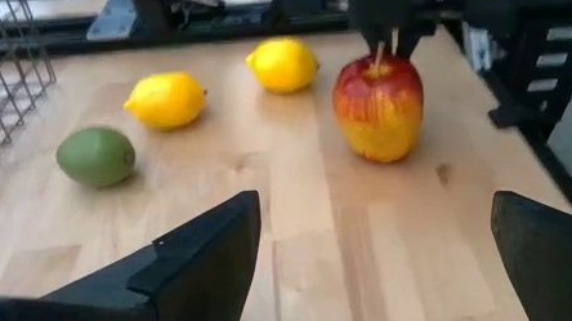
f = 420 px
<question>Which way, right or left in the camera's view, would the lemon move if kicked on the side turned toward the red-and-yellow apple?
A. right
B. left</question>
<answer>B</answer>
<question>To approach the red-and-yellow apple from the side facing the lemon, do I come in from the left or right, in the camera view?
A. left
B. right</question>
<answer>A</answer>
